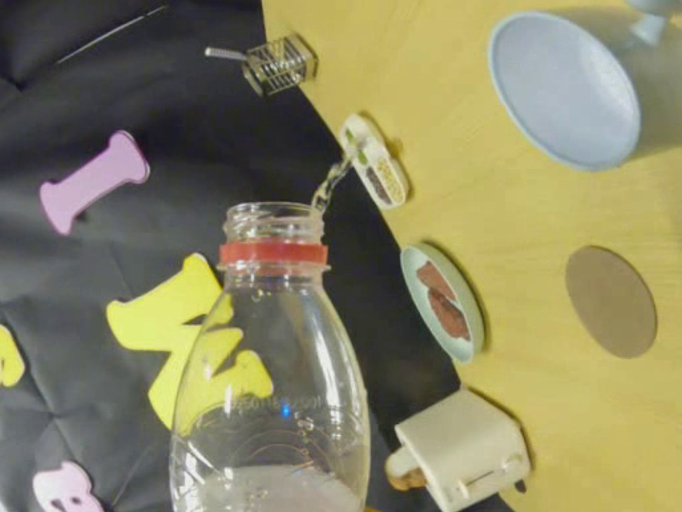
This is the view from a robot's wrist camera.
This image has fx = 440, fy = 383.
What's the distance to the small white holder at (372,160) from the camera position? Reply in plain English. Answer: Maybe 0.602 m.
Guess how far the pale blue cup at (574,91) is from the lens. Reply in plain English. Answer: About 0.130 m from the camera.
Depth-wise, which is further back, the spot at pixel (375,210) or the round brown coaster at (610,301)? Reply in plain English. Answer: Probably the spot at pixel (375,210).
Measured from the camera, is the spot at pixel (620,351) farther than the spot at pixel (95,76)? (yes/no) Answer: no
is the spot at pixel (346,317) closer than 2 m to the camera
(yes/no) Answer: yes
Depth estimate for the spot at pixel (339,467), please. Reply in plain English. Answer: Approximately 0.092 m.
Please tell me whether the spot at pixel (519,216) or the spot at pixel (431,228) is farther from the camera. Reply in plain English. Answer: Looks like the spot at pixel (431,228).
